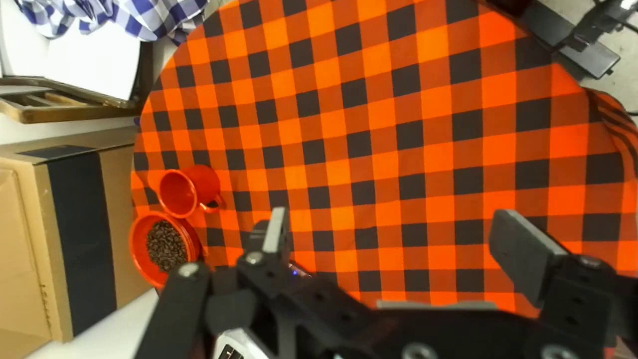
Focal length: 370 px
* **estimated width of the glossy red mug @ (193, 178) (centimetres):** 11.9
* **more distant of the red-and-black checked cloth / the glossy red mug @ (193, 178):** glossy red mug
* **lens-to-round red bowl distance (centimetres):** 80.5
